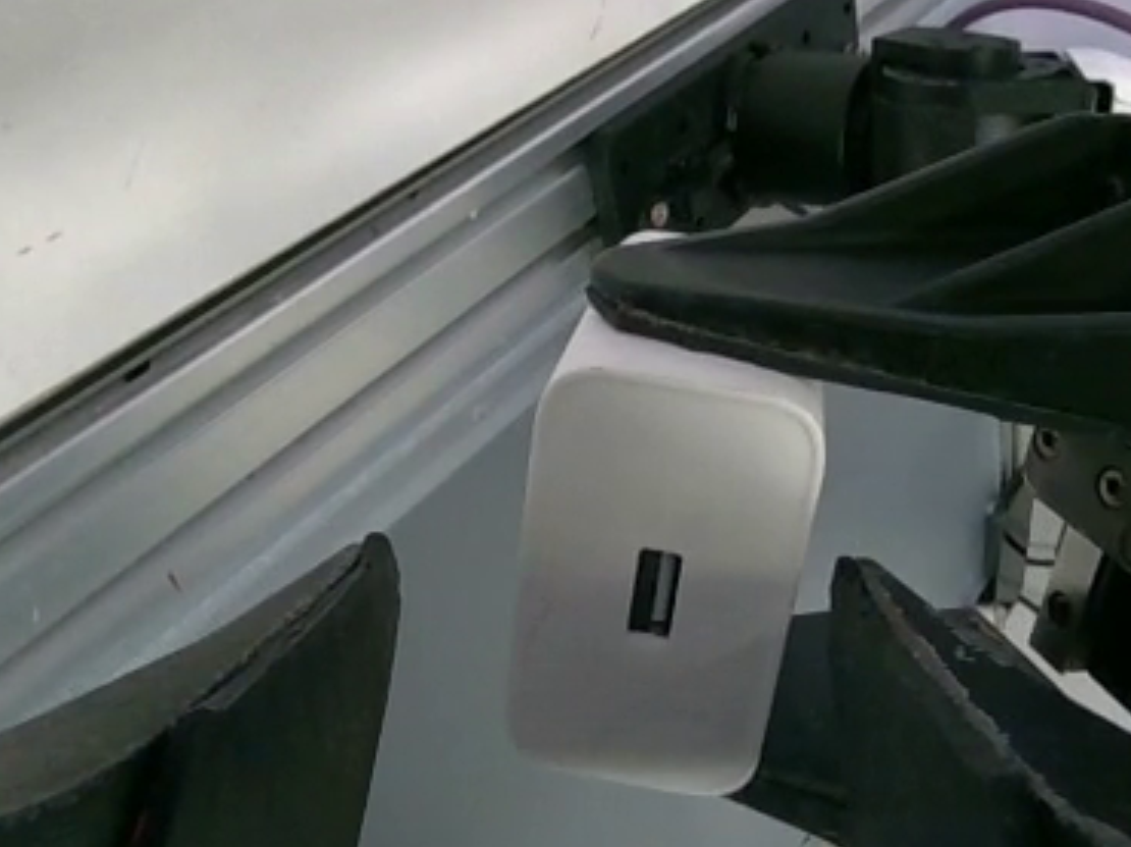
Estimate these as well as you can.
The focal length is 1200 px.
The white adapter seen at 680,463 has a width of 3.1 cm.
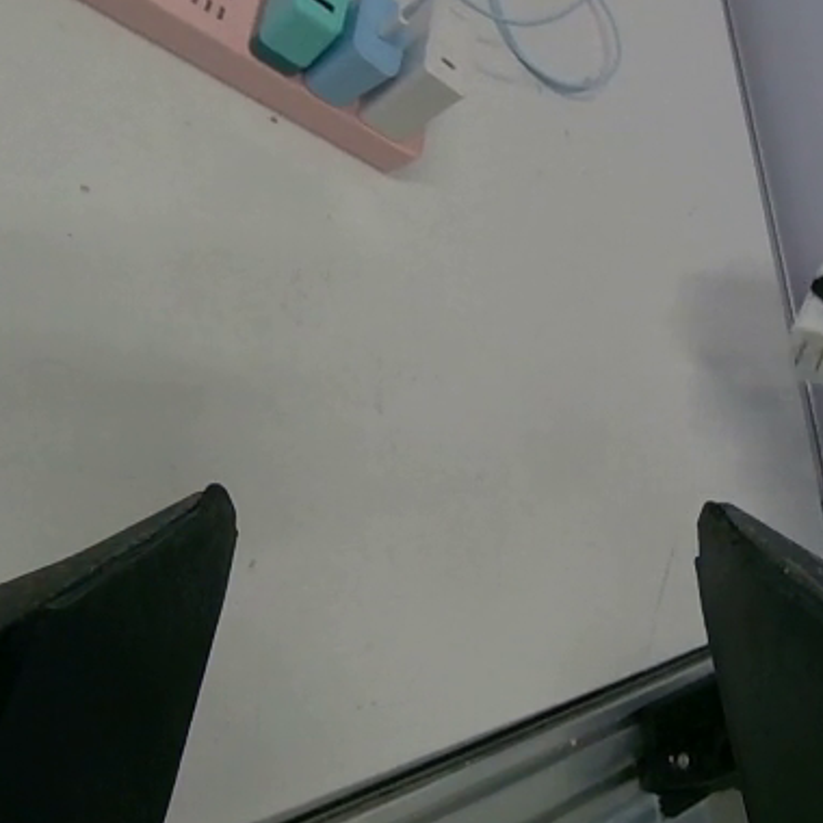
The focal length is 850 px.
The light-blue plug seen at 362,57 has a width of 2.9 cm.
